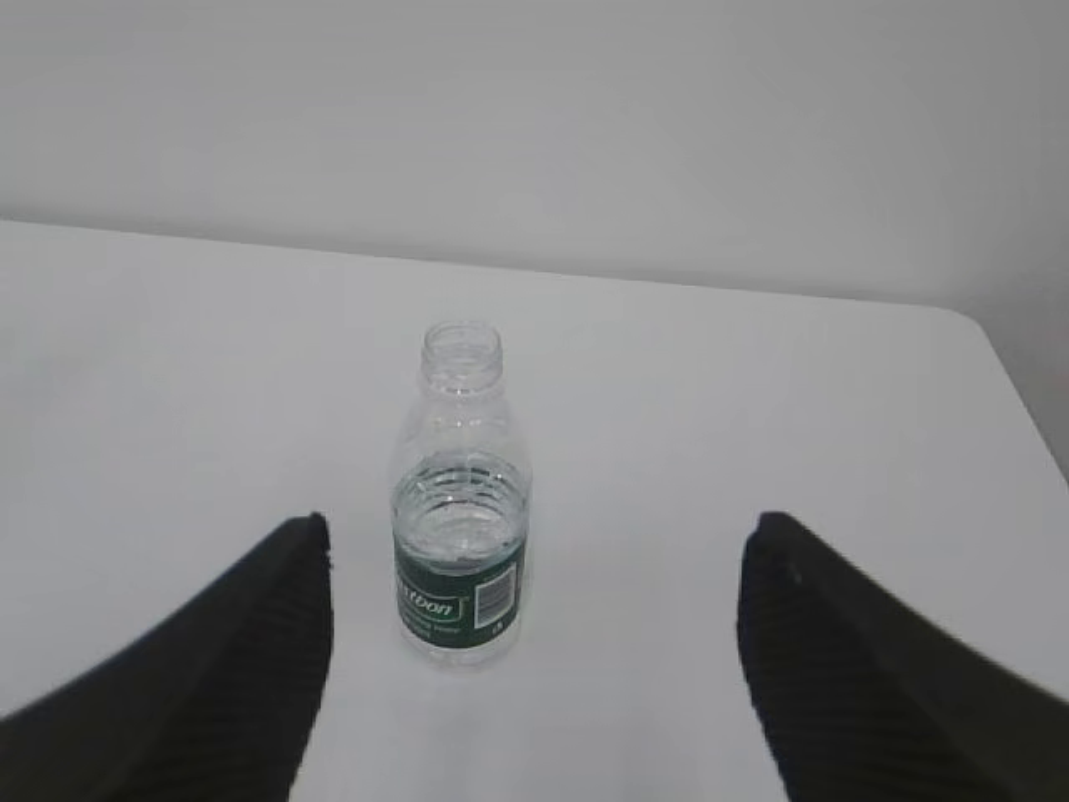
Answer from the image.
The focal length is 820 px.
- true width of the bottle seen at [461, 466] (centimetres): 5.6
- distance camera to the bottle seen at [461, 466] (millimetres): 321
